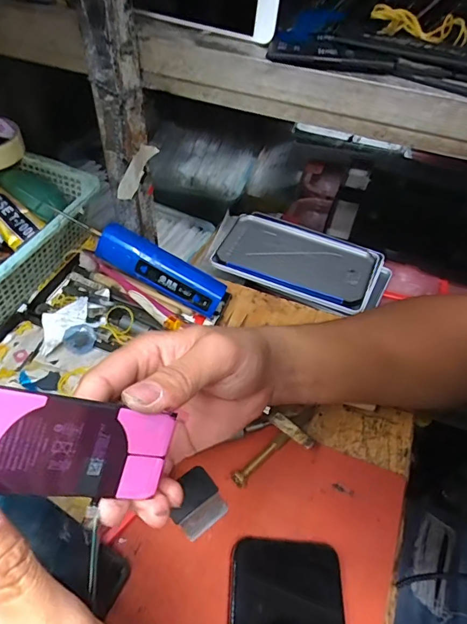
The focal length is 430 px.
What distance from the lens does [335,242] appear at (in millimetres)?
529

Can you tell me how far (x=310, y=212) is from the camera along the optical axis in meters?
0.611

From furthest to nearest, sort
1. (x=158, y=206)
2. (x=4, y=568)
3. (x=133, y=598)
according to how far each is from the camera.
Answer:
1. (x=158, y=206)
2. (x=133, y=598)
3. (x=4, y=568)

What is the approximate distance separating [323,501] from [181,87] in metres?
0.341

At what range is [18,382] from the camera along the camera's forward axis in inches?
15.18

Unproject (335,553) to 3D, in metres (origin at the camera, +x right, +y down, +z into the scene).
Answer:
(0.071, 0.166, 0.297)

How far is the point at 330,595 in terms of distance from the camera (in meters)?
0.280

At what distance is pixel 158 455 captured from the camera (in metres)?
0.218

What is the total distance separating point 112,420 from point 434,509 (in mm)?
838

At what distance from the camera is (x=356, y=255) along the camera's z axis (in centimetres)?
51.9

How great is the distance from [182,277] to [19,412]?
25.4 cm

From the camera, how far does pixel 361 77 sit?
0.296 m

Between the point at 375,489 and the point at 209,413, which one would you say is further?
the point at 375,489

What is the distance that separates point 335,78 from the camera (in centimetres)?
30.0

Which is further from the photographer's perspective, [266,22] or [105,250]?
[105,250]

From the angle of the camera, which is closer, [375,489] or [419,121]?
[419,121]

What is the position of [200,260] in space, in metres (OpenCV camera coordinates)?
(-0.047, -0.075, 0.627)

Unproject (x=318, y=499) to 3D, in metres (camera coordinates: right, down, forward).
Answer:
(0.065, 0.142, 0.328)

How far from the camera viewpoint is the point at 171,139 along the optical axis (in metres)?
0.811

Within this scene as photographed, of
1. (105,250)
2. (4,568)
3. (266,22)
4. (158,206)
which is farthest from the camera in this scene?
(158,206)

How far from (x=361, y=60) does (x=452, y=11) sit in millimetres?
73

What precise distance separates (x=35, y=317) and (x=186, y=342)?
0.740ft

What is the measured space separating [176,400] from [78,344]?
0.730ft
